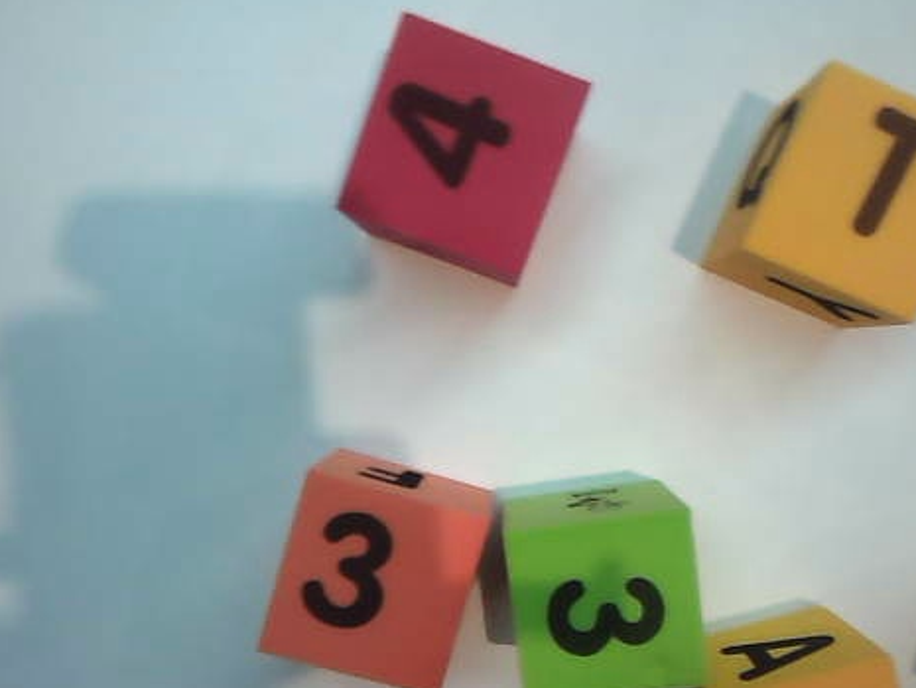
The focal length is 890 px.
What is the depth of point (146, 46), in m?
0.27
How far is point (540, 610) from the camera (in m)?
0.24
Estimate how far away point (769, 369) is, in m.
0.28
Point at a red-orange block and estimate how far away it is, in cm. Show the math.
Location: (381, 564)
Edge pixels: (349, 673), (407, 468)
Size in the image = √((407 - 349)² + (673 - 468)²) = 213 px
Physical size ≈ 6.1 cm
Depth = focal length × physical size / size in the image = 890 × 6.1 / 213 = 25.5 cm
